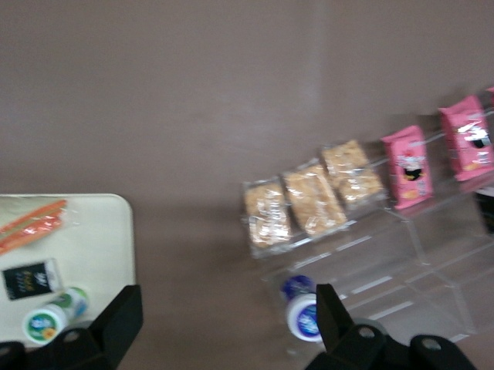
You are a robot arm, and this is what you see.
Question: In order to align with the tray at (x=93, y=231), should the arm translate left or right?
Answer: left

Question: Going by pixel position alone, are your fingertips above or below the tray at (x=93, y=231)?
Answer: below

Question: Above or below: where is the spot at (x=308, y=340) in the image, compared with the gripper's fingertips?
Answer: below

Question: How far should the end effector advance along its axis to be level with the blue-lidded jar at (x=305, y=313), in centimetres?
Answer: 18.8 centimetres

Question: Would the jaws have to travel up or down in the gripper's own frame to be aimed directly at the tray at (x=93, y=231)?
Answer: down

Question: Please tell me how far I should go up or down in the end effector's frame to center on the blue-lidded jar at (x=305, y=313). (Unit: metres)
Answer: down by 0.126 metres

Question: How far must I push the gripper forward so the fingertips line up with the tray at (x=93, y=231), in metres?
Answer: 0.349 metres

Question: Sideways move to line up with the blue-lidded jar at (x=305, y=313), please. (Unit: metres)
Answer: right by 0.075 metres

